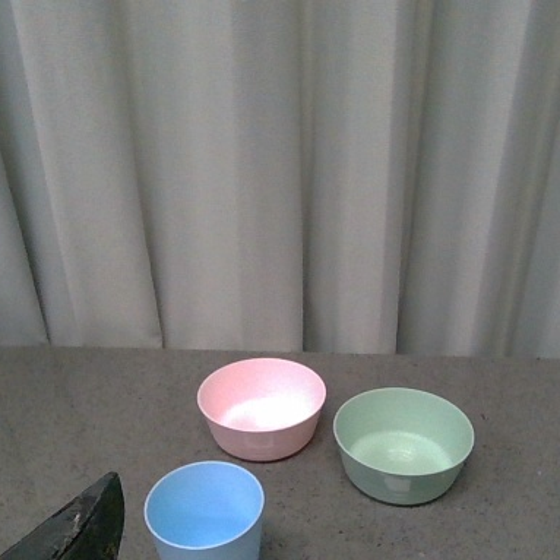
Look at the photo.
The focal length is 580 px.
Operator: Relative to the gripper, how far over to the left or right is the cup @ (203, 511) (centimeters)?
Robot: Roughly 8.0 cm to the left for the cup @ (203, 511).
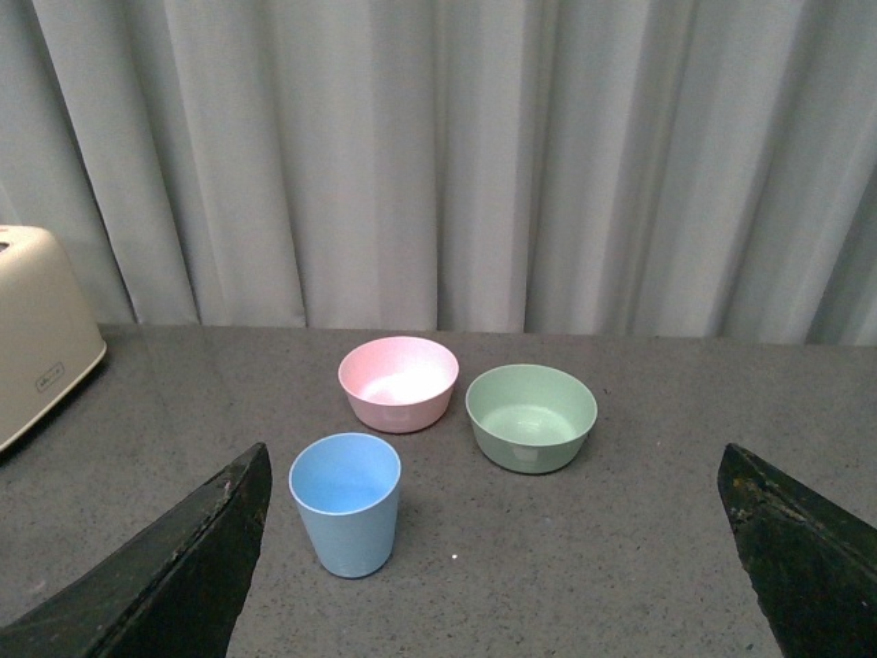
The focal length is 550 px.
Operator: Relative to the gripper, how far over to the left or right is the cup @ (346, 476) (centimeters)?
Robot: Roughly 8.0 cm to the left for the cup @ (346, 476).
